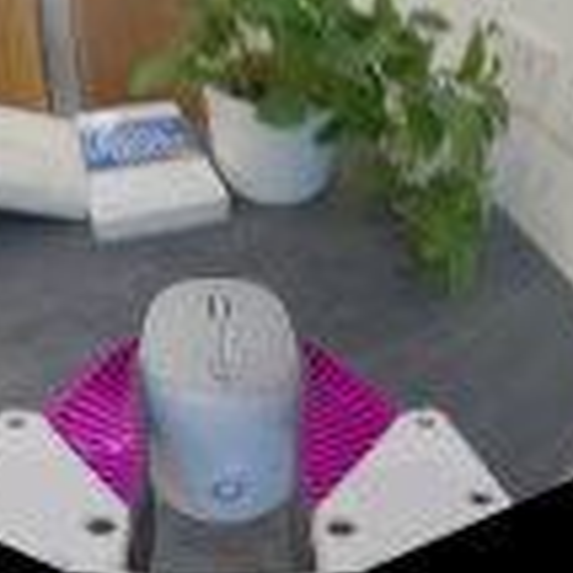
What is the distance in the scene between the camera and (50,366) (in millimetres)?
344

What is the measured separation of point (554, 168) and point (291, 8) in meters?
0.379

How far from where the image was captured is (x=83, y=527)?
71mm

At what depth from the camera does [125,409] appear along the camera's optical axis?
113 mm

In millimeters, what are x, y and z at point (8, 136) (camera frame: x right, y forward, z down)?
(-301, 424, -150)

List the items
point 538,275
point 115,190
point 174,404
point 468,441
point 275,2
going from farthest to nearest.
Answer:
point 538,275, point 115,190, point 468,441, point 275,2, point 174,404

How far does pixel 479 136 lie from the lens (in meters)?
0.357

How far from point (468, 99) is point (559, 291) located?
264 millimetres

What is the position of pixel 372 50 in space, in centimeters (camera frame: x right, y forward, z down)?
(7.0, 31.9, -17.3)

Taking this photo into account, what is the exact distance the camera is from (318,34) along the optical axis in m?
0.301

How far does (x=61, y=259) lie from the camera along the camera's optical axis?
416mm

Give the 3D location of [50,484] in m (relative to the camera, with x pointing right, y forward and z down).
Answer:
(-0.044, 0.080, 0.043)

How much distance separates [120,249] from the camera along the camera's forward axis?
44.0 centimetres

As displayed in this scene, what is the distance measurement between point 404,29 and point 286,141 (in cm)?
15.9

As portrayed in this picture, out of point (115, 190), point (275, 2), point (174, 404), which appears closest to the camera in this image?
point (174, 404)

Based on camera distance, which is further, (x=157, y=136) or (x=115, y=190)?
(x=157, y=136)

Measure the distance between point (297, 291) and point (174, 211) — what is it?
0.480 feet

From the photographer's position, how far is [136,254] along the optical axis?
440 mm

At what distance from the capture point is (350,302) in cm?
44.1

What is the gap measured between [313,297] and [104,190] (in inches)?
9.27

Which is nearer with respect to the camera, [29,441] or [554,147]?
[29,441]

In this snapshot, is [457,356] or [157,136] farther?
[157,136]

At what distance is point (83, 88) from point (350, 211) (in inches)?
27.58
